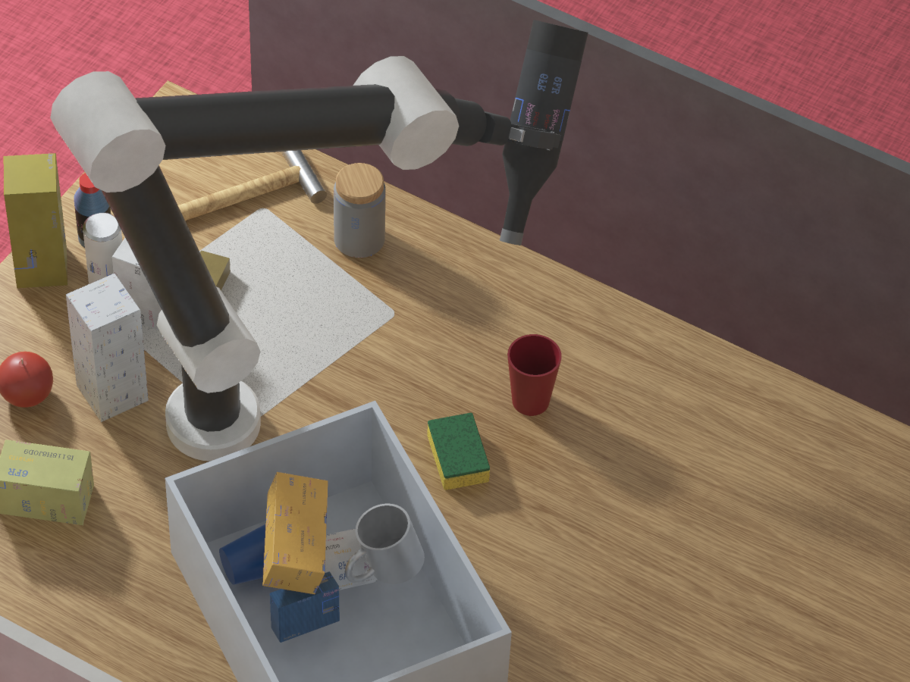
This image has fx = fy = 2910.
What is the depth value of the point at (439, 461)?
It's roughly 3.96 m from the lens.

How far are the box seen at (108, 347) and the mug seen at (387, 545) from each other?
My estimate is 0.47 m.

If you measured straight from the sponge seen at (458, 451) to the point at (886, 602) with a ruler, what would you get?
Estimated: 0.61 m.

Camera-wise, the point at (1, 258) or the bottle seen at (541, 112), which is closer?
The nearer one is the bottle seen at (541, 112).

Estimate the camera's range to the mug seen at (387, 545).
Estimated at 3.79 m.

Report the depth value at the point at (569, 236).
Looks like 4.58 m.

